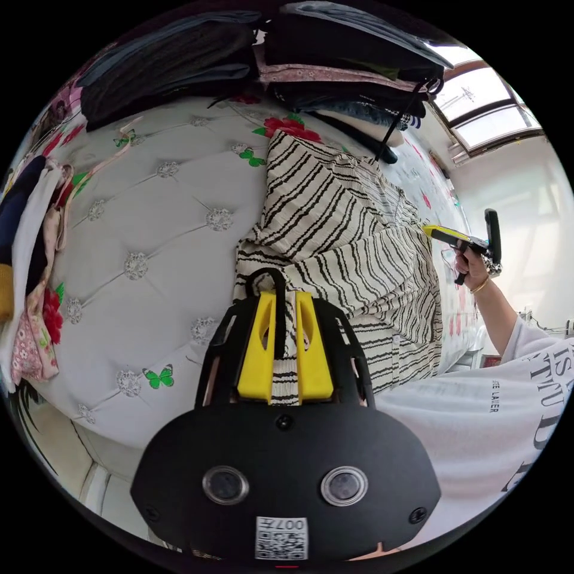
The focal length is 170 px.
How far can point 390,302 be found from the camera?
26.1 centimetres

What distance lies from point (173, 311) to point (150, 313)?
27 millimetres

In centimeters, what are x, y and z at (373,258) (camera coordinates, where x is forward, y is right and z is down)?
(24.8, 13.5, -5.4)

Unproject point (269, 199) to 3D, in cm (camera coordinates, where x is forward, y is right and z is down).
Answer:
(19.5, -2.6, -11.7)

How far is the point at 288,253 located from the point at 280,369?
0.139 meters

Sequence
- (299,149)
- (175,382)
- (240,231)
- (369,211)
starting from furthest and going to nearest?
(369,211), (299,149), (240,231), (175,382)

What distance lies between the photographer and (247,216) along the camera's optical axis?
0.648 feet

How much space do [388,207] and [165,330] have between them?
18.26 inches

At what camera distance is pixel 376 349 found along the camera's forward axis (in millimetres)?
258

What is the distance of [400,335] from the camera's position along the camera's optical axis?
0.928 feet

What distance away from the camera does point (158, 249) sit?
152 mm

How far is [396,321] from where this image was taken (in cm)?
27.3

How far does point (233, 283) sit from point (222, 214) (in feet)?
0.283

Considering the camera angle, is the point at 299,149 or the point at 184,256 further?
the point at 299,149

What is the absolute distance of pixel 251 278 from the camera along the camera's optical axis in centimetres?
18.0

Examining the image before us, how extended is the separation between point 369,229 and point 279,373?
0.850 feet

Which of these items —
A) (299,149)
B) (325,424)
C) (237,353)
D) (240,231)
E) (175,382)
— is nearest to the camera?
(325,424)

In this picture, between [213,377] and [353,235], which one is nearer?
[213,377]

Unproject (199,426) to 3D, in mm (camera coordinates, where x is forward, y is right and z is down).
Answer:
(42, -31, 46)

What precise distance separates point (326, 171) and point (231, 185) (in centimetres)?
16.4

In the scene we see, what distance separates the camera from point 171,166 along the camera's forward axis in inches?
6.28

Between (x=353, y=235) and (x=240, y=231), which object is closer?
(x=240, y=231)

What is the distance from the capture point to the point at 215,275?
0.176 m
